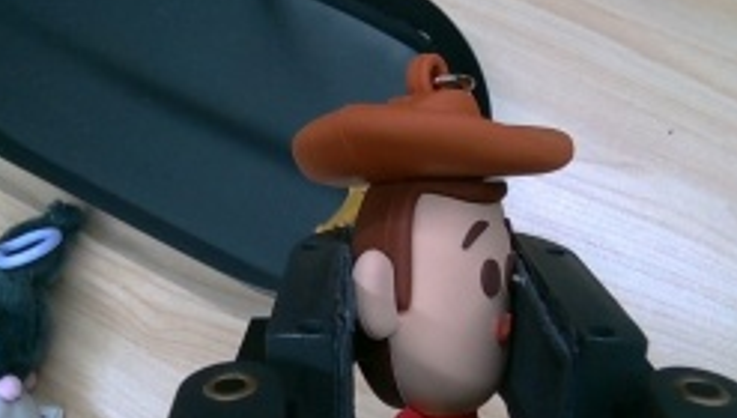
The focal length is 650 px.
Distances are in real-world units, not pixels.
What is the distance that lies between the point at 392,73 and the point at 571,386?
0.263 metres

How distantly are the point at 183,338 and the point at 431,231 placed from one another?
23.0cm

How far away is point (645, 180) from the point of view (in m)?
0.307

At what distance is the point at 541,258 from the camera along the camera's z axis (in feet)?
0.307

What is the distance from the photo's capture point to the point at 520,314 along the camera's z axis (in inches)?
3.55

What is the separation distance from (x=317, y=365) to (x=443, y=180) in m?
0.033

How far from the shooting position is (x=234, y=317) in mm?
295

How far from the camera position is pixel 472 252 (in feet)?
0.299

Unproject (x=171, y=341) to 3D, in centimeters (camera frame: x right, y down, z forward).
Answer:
(-9.0, 6.1, 29.2)

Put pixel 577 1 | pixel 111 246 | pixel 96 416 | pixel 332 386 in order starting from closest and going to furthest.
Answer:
1. pixel 332 386
2. pixel 96 416
3. pixel 111 246
4. pixel 577 1

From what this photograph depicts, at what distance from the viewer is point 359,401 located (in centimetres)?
28.3

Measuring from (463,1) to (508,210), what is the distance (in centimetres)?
11.0

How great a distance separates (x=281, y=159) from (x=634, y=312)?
0.177 meters

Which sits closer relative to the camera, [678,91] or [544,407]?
[544,407]

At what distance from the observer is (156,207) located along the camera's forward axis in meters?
0.308

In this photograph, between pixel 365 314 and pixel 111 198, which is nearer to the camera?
pixel 365 314

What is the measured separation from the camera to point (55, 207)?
290 mm

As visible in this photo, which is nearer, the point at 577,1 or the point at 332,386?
the point at 332,386

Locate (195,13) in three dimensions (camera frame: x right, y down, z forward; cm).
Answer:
(-8.6, -9.7, 33.2)

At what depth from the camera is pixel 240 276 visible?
29.0 centimetres

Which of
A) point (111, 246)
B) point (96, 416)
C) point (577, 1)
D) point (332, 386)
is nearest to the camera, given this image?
point (332, 386)

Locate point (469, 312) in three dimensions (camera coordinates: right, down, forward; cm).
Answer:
(1.4, 1.4, 9.0)

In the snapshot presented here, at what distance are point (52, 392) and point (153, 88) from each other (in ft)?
0.494
